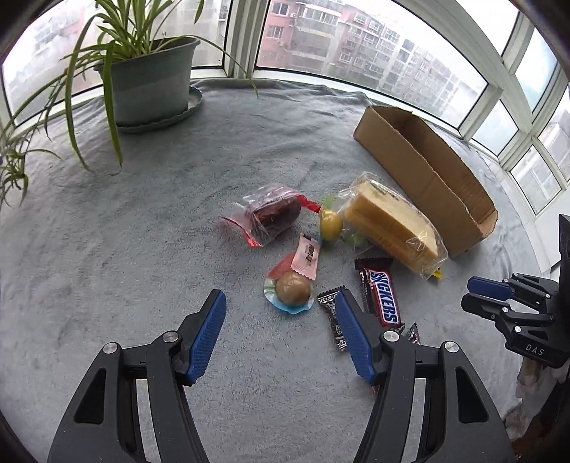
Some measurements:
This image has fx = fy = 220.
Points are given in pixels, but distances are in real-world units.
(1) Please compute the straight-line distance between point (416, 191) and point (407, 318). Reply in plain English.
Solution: My estimate is 17.1 cm.
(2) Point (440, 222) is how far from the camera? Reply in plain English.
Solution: About 23.2 cm.
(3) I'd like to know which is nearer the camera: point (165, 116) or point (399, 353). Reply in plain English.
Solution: That would be point (399, 353).
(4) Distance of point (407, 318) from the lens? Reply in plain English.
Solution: 17.7 cm.
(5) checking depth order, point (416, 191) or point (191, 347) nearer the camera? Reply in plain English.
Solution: I'd say point (191, 347).
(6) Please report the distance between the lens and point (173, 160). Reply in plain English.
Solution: Point (173, 160) sits about 21.6 cm away.
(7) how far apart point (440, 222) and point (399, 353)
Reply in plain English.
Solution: Best guess: 24.7 cm.
